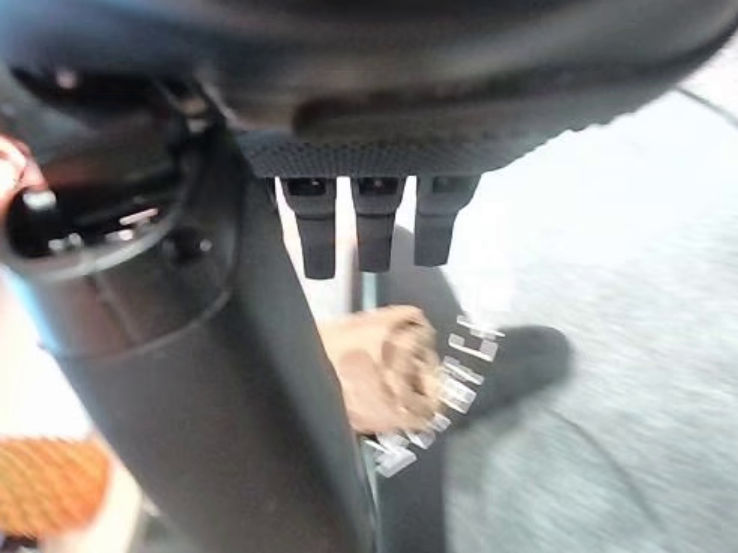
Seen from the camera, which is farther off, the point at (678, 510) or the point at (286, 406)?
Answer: point at (678, 510)
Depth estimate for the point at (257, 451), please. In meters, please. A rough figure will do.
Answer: 0.07
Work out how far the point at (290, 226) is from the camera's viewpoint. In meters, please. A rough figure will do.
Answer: 0.15
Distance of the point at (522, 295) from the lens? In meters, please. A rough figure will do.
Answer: 0.68
